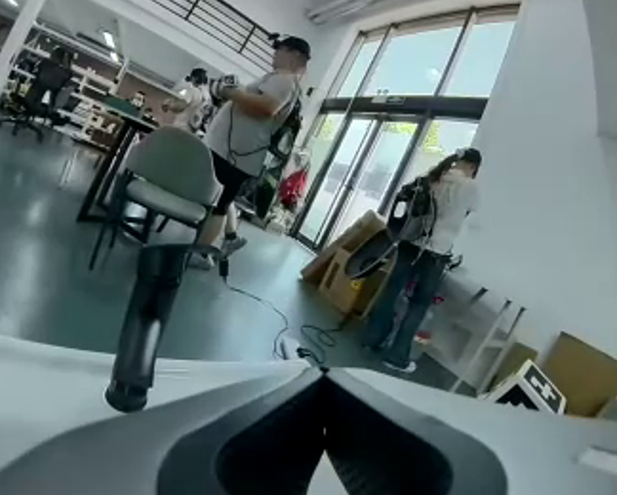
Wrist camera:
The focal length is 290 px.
Question: Guess how far the spot at pixel <400, 92> is from the lens. [centimeters] Digits only.
Answer: 393

Question: the camera and the spot at pixel <330, 2> more than 1000 centimetres apart? True or false?
Answer: false

Question: Checking: how far is the spot at pixel <370, 212> from my camera right now in centimeters? Digits only.
Answer: 256

Question: From where this photo was taken, how far away is the spot at pixel <261, 256> in centimeters? Digits only.
Answer: 300

Question: How far off is the spot at pixel <162, 292> from whoever took this picture in centimeters? Digits only.
Answer: 23

Question: I'd like the distance from the camera to the spot at pixel <242, 356>. [centimeters] Digits only.
Answer: 124

Question: Depth to the spot at pixel <568, 75>, please. [centimeters] Digits only.
Answer: 185

